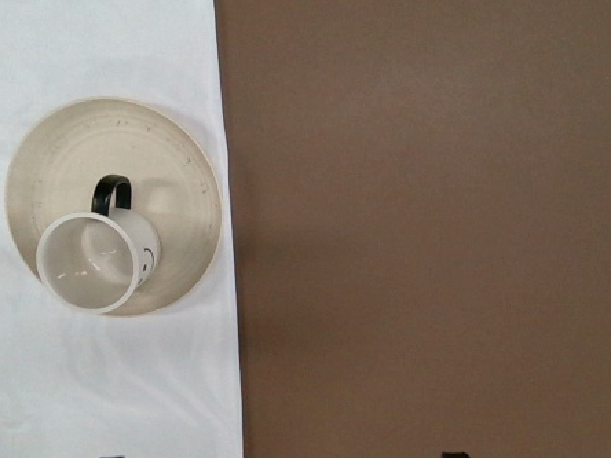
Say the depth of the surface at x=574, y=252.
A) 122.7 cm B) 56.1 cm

B

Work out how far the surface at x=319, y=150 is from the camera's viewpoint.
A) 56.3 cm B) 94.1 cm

A

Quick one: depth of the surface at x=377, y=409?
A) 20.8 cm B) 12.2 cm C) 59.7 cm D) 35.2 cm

C

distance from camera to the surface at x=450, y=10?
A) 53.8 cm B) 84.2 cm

A

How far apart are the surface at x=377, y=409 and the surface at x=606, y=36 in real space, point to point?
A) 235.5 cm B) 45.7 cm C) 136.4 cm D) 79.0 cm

B

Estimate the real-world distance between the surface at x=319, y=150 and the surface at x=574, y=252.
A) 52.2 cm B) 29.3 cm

B

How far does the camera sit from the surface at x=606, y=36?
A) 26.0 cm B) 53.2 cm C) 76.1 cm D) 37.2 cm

B

